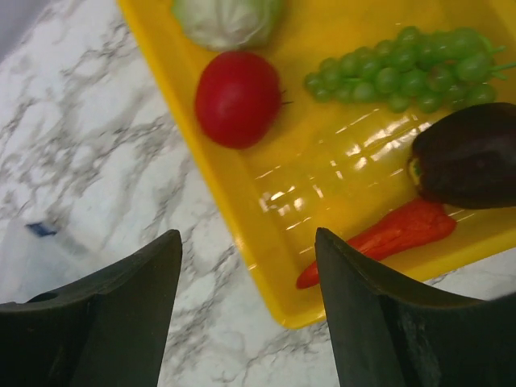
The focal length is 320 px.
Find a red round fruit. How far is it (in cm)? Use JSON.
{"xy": [239, 93], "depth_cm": 24.7}
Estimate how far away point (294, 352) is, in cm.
32.1
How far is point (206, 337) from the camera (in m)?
0.36
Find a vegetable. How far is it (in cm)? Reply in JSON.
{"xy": [219, 24], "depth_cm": 25.1}
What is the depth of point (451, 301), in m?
0.07
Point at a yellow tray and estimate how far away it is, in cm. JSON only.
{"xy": [326, 168], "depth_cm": 29.7}
